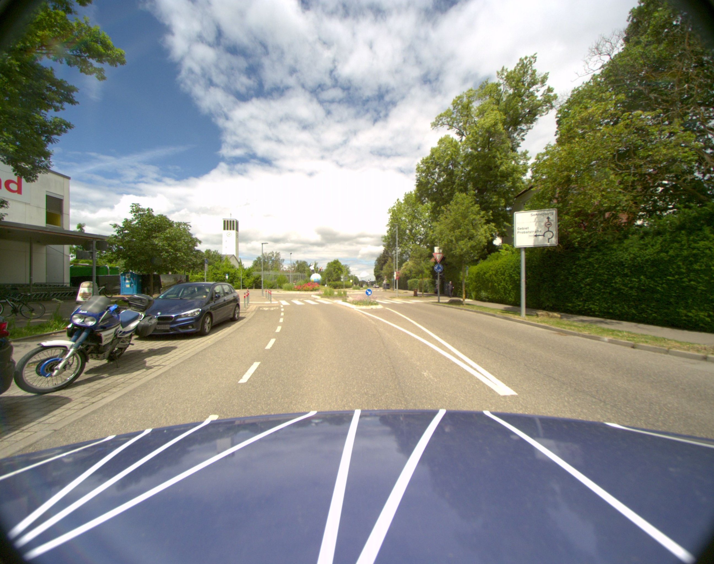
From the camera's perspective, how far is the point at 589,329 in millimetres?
8436

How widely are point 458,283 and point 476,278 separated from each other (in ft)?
14.3

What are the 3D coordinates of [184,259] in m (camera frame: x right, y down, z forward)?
(-12.19, -1.81, 17.55)

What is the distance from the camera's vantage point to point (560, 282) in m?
12.8

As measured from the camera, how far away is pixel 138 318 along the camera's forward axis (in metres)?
5.29

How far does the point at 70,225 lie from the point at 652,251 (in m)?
37.6

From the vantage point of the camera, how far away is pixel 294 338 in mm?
7648

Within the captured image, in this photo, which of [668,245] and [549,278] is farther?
[549,278]

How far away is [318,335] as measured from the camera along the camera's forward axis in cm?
791

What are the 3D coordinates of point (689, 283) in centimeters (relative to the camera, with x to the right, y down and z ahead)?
(1039, -4, 786)

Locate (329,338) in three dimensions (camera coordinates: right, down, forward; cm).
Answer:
(-87, 159, 745)

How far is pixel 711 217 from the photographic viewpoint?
760cm

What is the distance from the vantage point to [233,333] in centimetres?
819

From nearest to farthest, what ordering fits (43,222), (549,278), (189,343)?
1. (189,343)
2. (549,278)
3. (43,222)

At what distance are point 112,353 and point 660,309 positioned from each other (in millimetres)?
15471

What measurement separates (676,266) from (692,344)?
3223mm

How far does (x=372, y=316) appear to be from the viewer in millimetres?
11508

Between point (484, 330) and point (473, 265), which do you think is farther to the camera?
point (473, 265)

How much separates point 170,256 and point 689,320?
1004 inches

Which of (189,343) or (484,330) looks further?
(484,330)

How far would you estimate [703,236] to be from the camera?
302 inches

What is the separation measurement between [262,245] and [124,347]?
1942cm

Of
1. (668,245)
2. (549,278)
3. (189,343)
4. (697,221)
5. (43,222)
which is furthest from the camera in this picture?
(43,222)
